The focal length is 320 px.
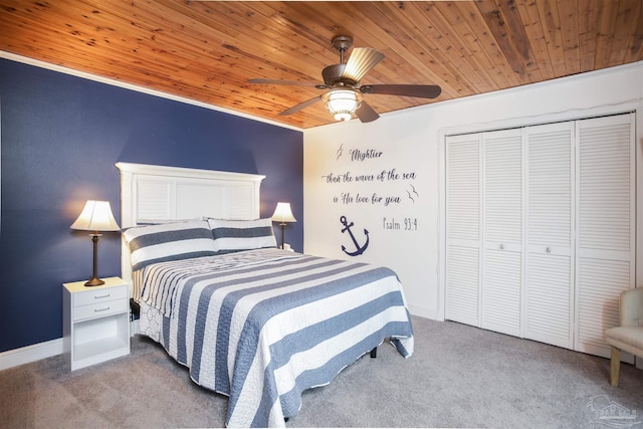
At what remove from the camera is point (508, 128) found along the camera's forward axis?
3145mm

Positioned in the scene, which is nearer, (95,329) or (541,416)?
(541,416)

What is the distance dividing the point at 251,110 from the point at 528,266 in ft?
11.4

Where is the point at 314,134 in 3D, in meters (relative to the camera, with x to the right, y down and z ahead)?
(-0.10, -1.19, 4.74)

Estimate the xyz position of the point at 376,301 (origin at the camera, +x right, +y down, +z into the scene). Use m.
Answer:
(0.41, 0.66, 2.42)

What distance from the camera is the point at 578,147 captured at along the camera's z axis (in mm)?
2781

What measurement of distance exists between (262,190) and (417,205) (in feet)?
6.64

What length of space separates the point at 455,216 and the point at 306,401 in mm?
2427

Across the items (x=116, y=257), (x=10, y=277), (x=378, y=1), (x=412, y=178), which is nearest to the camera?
(x=378, y=1)

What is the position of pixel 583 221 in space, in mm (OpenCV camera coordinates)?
(2268, 61, 2768)

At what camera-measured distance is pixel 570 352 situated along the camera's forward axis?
279cm

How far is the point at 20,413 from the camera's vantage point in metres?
1.88

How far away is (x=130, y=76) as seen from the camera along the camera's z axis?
2.90m

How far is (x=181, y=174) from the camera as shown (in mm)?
3412

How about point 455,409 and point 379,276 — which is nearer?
point 455,409

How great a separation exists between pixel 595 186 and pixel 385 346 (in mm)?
2264

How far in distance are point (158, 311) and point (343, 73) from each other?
224 centimetres

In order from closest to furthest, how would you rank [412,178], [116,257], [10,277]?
1. [10,277]
2. [116,257]
3. [412,178]

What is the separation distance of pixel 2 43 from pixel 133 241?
66.9 inches

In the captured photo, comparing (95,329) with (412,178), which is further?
(412,178)

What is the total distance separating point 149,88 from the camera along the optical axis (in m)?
3.19

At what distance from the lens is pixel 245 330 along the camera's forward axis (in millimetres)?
1708

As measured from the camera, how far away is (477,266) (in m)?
3.34
